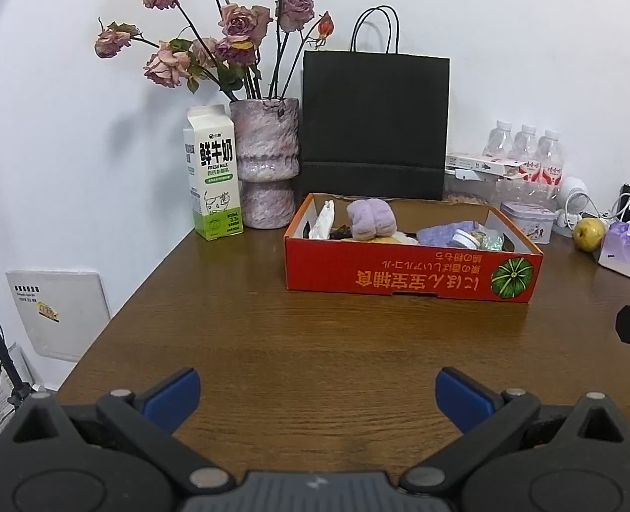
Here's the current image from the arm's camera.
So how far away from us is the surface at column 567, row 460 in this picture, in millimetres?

About 52mm from the camera.

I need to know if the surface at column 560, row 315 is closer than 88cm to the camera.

Yes.

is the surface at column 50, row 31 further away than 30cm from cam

Yes.

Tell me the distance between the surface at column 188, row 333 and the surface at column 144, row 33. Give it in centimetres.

They're about 67.0cm apart.

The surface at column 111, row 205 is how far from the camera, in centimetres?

About 79.7cm from the camera.

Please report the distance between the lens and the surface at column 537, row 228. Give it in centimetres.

It's 62.3cm away.

